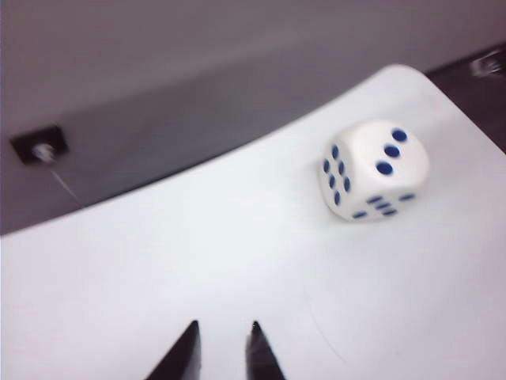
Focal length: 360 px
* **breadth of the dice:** 0.108 meters
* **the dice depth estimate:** 0.329 meters
